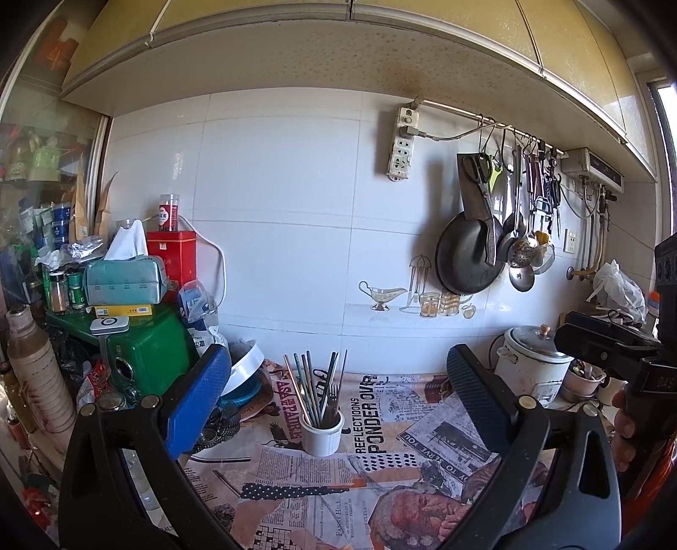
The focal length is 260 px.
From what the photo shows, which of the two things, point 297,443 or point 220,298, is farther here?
point 220,298

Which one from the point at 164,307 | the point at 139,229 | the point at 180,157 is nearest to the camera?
the point at 139,229

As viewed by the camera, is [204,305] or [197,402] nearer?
[197,402]

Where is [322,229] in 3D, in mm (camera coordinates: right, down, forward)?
(-42, -108, 649)

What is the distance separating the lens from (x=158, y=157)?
0.58 metres

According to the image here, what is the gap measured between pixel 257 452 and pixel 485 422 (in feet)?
1.78

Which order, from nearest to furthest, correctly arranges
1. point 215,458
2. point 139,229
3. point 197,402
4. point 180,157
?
1. point 197,402
2. point 215,458
3. point 139,229
4. point 180,157

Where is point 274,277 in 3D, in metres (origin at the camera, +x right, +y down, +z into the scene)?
(-0.169, 0.013, 0.668)

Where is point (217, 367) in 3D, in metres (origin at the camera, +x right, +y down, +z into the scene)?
(-0.053, 0.041, 0.100)

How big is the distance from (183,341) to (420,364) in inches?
26.46

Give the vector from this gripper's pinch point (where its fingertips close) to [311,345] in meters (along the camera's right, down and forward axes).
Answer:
(-0.079, 0.170, 0.579)

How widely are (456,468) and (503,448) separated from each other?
54.6cm

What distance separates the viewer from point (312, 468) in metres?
0.42

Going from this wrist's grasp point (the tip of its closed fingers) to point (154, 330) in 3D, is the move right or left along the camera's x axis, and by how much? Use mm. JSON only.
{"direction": "left", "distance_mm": 384}

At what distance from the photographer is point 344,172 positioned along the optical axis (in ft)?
2.04

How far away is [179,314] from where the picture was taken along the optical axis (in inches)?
21.08

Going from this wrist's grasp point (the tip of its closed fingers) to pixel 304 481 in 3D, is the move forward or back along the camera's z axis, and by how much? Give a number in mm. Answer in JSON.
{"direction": "forward", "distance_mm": 252}

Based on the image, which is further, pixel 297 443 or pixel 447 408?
pixel 447 408

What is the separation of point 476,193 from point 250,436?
791 mm

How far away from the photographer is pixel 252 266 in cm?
66.0

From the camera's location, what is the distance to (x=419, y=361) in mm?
735

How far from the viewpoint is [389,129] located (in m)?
0.60

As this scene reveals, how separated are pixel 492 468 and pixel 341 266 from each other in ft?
2.10

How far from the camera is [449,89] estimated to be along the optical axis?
18.93 inches

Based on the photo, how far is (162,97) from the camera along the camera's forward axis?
504mm

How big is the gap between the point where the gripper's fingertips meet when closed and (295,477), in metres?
0.46

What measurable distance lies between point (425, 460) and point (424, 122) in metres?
0.84
